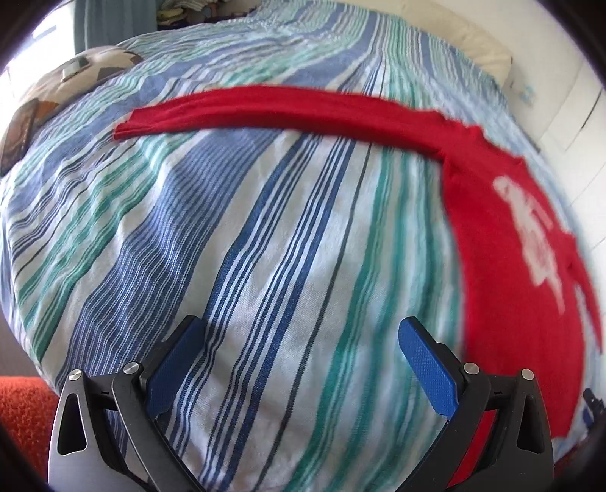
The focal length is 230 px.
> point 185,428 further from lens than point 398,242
Nope.
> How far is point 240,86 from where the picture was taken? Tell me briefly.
Somewhere near 20.7cm.
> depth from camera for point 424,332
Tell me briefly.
8.6cm from the camera.
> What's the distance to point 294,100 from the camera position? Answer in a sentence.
It's roughly 20.3cm from the lens.
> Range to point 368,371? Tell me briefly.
Roughly 9.7cm from the viewpoint.
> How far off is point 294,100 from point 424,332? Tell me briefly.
Close to 22.9cm.
